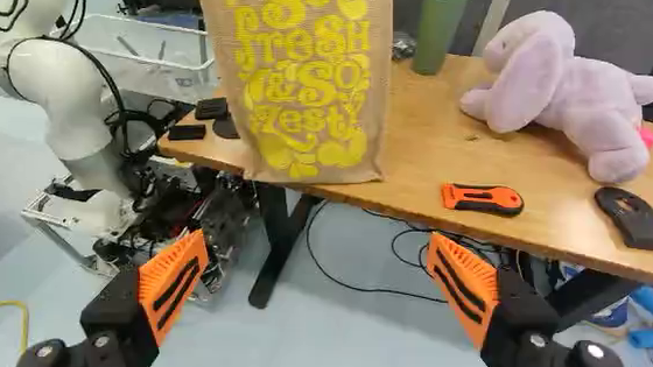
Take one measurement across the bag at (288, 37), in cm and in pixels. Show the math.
Physical size ≈ 21.2 cm
Endpoints: (211, 37), (392, 37)
Size in the image = 392 - 211 = 181 px
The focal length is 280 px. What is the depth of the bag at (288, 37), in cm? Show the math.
Depth = focal length × physical size / size in the image = 280 × 21.2 / 181 = 32.8 cm
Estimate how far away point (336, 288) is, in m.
1.040
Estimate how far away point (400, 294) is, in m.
1.016
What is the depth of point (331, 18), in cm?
30.2
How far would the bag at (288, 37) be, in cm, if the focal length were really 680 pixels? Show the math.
Depth = focal length × physical size / size in the image = 680 × 21.2 / 181 = 79.6 cm
